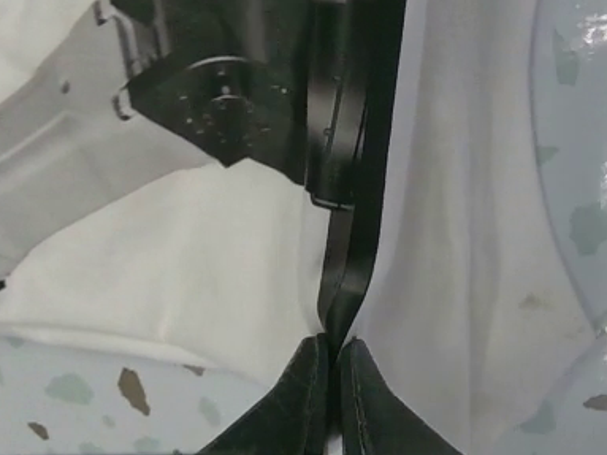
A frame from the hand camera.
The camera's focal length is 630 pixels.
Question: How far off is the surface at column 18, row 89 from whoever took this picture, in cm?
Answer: 18.3 cm

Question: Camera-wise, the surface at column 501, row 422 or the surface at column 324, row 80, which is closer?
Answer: The surface at column 324, row 80

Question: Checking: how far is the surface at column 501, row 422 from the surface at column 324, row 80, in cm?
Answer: 11.2 cm

